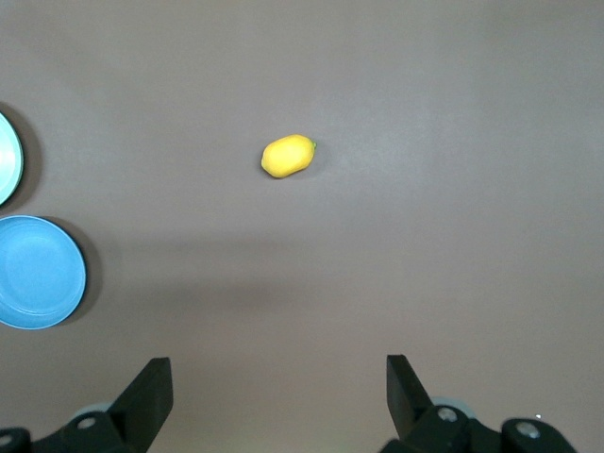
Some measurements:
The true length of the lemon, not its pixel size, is 9.3 centimetres.
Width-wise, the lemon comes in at 5.7 centimetres.
